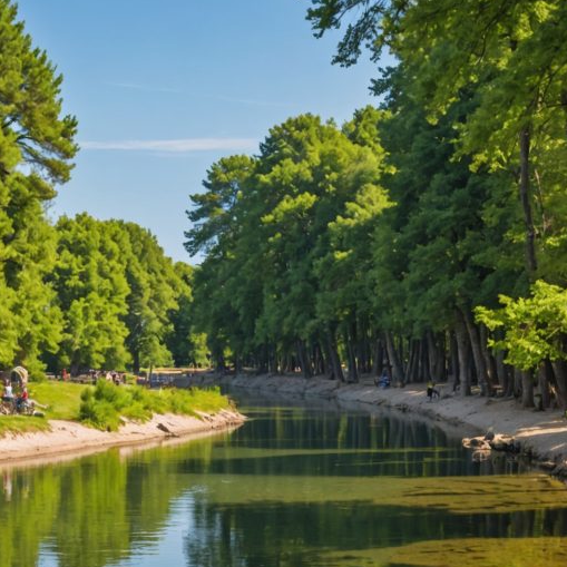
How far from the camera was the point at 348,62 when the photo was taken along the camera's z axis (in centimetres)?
1795

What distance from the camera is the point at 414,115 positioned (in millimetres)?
56820

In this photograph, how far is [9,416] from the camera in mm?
41474

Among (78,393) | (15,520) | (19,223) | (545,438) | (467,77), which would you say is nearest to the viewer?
(467,77)

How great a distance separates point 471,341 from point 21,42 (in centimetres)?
2706

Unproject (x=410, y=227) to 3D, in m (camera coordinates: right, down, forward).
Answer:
(6.74, -2.95, 56.70)

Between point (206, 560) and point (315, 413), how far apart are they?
44.3 m

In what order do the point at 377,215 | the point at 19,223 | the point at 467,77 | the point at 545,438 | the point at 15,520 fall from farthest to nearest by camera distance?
1. the point at 377,215
2. the point at 19,223
3. the point at 545,438
4. the point at 15,520
5. the point at 467,77

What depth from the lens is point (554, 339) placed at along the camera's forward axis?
40.7m

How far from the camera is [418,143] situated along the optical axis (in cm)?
5574

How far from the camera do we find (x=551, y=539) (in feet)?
69.1

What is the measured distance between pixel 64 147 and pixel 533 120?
29.6 metres

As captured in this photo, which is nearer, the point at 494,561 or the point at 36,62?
the point at 494,561

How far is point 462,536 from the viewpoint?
70.9 ft

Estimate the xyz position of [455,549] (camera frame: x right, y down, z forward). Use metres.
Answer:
(3.27, 5.07, 20.16)

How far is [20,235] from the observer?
4890 cm

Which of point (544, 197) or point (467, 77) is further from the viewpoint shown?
point (544, 197)

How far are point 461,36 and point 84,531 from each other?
13.0m

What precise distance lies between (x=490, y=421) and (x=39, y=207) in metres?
23.1

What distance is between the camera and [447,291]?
52.0 meters

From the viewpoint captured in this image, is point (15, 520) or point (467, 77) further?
point (15, 520)

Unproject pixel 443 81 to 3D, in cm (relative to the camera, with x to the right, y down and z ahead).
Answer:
(270, -340, 1809)

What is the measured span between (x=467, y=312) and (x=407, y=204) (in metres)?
8.81
